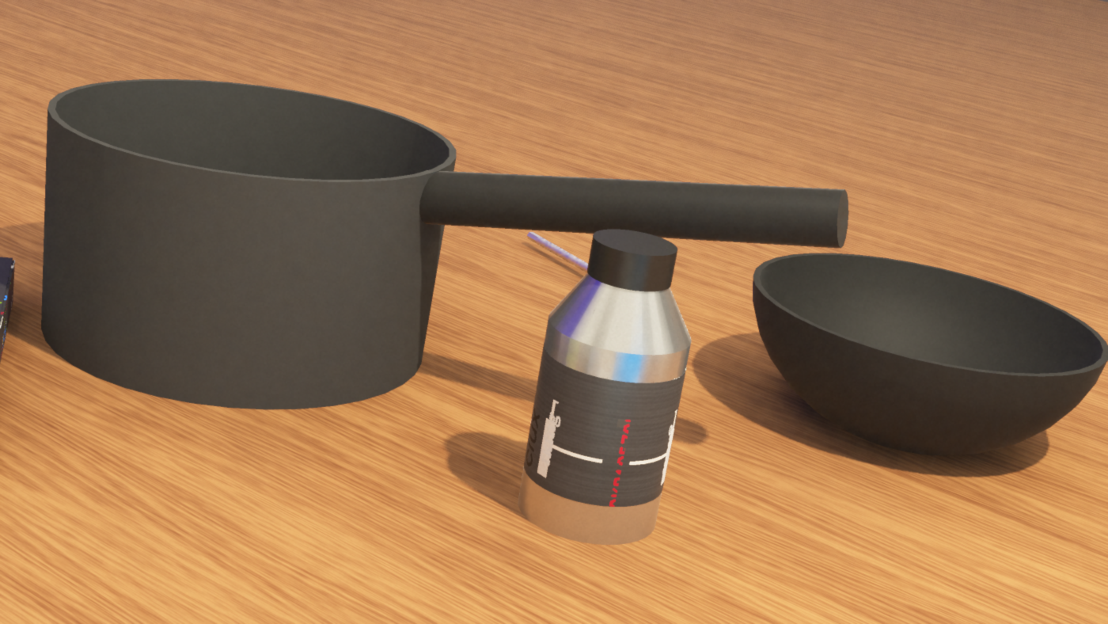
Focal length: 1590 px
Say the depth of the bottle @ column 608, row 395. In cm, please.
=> 54.5 cm
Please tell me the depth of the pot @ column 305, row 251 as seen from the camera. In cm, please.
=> 61.1 cm
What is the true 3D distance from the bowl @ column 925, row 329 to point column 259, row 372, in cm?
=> 33.8 cm
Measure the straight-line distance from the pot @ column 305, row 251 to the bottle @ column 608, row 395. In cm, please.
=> 14.2 cm
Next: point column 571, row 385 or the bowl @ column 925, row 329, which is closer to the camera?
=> point column 571, row 385
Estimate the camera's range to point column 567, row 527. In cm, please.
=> 56.3 cm
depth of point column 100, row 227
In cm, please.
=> 61.4 cm
